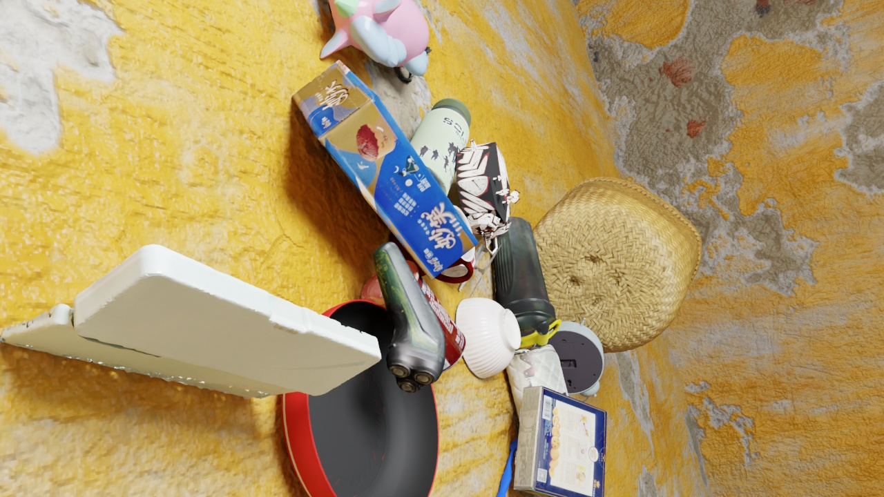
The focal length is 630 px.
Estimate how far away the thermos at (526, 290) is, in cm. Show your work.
Opposite edges: (509, 218), (547, 342)
Real span parallel to the image plane ≈ 21.2 cm
Span in pixels = sqrt((547 - 509)^2 + (342 - 218)^2) = 130 px
Distance from the camera = focal length * real span / span in pixels = 630 * 21.2 / 130 = 102.7 cm
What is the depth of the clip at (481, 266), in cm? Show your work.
Opposite edges: (496, 237), (460, 292)
Real span parallel to the image plane ≈ 9.5 cm
Span in pixels = sqrt((496 - 460)^2 + (292 - 237)^2) = 66 px
Distance from the camera = focal length * real span / span in pixels = 630 * 9.5 / 66 = 90.7 cm
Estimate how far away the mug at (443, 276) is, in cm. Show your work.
Opposite edges: (391, 233), (452, 283)
Real span parallel to the image plane ≈ 10.0 cm
Span in pixels = sqrt((452 - 391)^2 + (283 - 233)^2) = 79 px
Distance from the camera = focal length * real span / span in pixels = 630 * 10.0 / 79 = 79.7 cm
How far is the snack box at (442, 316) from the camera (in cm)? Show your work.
Opposite edges: (371, 276), (461, 354)
Real span parallel to the image plane ≈ 13.5 cm
Span in pixels = sqrt((461 - 371)^2 + (354 - 276)^2) = 119 px
Distance from the camera = focal length * real span / span in pixels = 630 * 13.5 / 119 = 71.5 cm
